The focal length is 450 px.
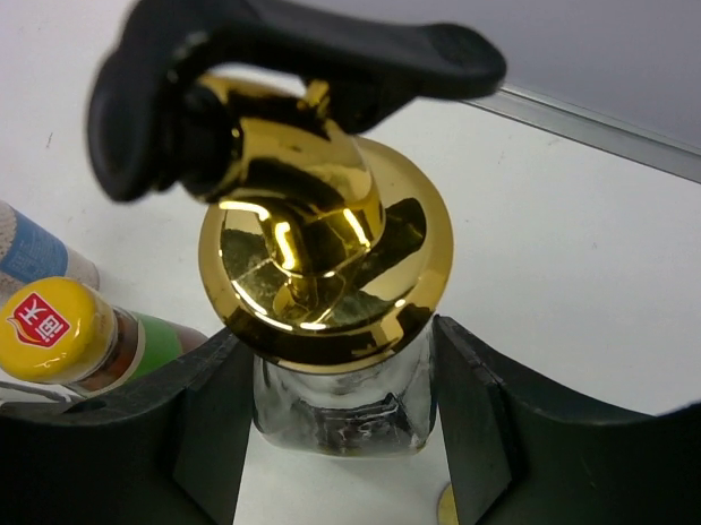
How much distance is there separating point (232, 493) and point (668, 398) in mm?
312

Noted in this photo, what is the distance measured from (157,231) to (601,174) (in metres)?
0.368

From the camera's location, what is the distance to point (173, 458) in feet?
0.239

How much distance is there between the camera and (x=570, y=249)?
0.345 meters

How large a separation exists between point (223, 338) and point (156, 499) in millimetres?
52

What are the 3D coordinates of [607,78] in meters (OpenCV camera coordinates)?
(0.212, -0.152, 0.366)

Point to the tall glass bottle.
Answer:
[326, 264]

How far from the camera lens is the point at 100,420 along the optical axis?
6.0cm

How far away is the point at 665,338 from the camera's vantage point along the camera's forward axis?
0.317m

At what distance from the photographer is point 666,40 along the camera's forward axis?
321mm

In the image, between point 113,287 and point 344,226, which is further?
point 113,287

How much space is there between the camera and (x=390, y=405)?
4.93 inches

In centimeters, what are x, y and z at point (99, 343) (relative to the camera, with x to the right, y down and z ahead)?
(-7.8, 2.5, 13.6)

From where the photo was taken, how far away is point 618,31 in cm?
32.9

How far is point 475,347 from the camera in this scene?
0.357ft

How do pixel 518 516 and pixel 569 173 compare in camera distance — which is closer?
pixel 518 516

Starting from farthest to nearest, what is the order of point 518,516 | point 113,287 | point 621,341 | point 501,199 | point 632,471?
point 501,199
point 113,287
point 621,341
point 518,516
point 632,471

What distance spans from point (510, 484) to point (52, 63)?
53.4cm
